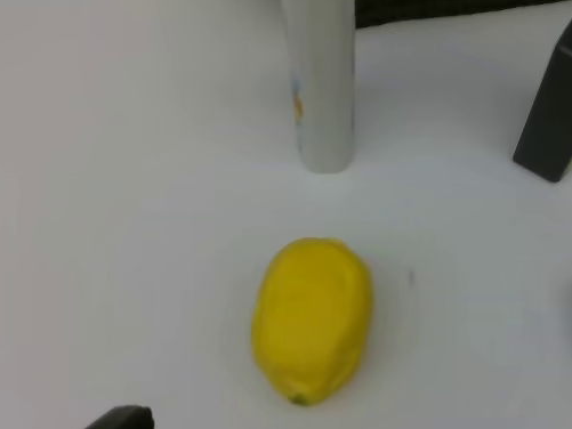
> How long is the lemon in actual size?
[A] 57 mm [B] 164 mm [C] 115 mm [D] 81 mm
D
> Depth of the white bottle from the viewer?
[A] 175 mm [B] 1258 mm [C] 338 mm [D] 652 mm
C
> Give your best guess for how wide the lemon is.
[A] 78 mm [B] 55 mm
B
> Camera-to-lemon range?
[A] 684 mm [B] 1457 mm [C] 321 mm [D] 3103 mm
C
